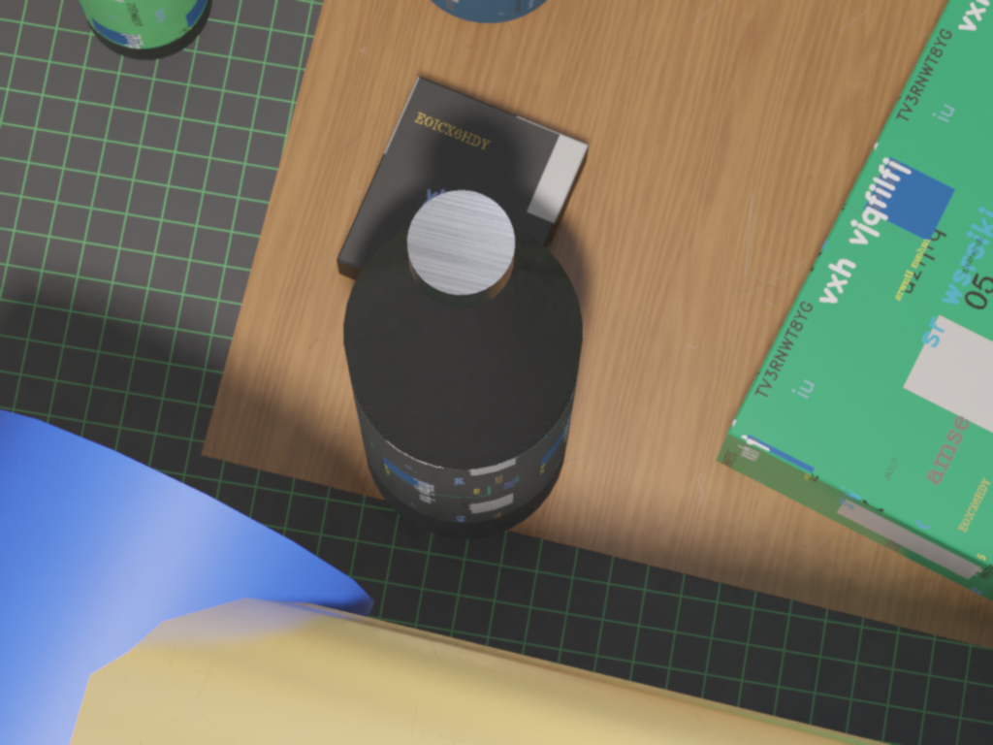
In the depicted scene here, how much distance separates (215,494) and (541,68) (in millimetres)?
206

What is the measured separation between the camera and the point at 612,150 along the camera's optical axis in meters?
1.18

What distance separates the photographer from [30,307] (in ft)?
3.82

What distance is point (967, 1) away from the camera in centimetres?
112.9

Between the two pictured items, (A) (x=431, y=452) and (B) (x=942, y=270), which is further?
(B) (x=942, y=270)

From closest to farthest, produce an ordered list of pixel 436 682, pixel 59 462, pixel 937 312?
pixel 436 682 → pixel 59 462 → pixel 937 312

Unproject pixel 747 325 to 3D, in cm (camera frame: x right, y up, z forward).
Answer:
(9.5, 1.8, 116.3)

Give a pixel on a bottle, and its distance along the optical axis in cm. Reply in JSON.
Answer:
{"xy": [464, 368], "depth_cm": 92.8}

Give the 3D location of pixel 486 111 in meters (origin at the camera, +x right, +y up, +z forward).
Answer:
(-0.004, 0.098, 1.155)

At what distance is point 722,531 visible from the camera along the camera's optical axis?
1.15 meters

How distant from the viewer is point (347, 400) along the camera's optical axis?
1.16 metres

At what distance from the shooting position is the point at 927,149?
1.12 meters

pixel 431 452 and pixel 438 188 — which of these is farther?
pixel 438 188

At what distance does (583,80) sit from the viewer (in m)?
1.18

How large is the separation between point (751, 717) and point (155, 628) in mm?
144

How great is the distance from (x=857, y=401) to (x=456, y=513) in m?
0.15

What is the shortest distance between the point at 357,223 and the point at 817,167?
17.9cm

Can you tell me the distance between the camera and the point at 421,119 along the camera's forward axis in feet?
3.79
